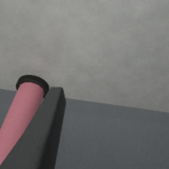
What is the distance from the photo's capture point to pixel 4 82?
1.981 ft

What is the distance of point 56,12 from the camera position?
0.411m

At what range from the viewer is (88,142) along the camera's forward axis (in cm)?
227.3

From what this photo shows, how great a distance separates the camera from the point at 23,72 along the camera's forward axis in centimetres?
56.1

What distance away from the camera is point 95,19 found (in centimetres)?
41.1

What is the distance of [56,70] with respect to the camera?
0.541 meters
